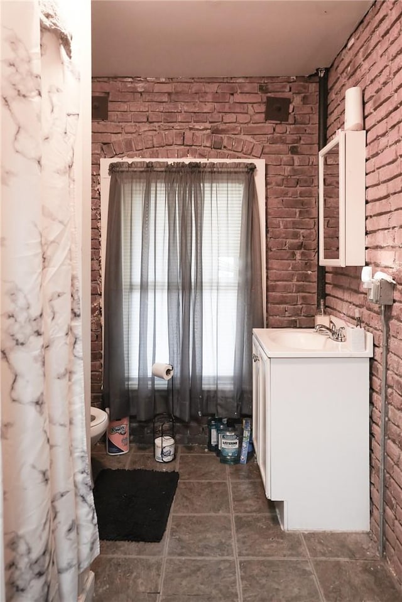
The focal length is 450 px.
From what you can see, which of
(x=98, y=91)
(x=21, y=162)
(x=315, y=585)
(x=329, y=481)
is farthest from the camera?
(x=98, y=91)

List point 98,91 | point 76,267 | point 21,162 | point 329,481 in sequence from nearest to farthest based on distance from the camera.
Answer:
point 21,162 → point 76,267 → point 329,481 → point 98,91

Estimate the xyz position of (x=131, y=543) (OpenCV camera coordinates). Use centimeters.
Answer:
(-35, 123, 228)

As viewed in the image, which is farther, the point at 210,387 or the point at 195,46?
the point at 210,387

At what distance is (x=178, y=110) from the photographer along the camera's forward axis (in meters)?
3.41

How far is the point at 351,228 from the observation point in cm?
251

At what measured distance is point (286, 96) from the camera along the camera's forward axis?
340 centimetres

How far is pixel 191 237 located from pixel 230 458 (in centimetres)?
162

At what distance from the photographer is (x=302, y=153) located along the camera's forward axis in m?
3.41

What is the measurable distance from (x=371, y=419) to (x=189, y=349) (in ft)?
4.66

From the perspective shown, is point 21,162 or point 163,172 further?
point 163,172

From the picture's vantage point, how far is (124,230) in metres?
3.38

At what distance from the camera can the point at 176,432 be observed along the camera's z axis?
139 inches

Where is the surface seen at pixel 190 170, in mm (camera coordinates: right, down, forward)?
(-82, -973, 3346)

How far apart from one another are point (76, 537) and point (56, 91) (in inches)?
55.9

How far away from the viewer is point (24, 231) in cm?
118

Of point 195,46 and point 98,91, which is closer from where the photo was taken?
point 195,46

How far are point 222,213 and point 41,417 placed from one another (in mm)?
2418

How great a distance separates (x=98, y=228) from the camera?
3.44 meters

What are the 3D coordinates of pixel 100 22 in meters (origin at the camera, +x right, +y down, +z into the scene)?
(-0.58, -1.62, 2.60)

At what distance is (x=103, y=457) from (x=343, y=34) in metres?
3.23

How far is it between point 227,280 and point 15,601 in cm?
250

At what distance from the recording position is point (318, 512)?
2400 millimetres
